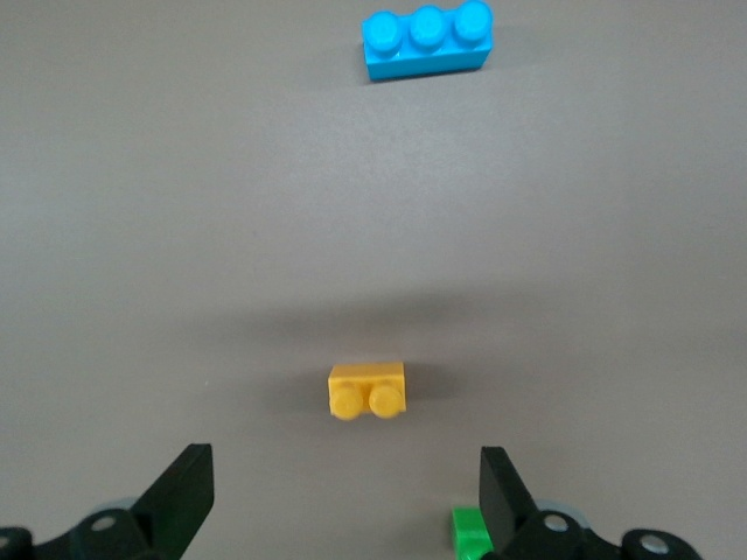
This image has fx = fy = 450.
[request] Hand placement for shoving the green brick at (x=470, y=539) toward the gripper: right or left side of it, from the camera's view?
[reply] right
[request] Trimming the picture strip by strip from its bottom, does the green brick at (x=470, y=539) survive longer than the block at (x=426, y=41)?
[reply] no
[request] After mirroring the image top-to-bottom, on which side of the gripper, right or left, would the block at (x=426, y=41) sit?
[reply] right
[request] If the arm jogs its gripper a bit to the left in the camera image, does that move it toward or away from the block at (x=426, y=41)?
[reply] away from
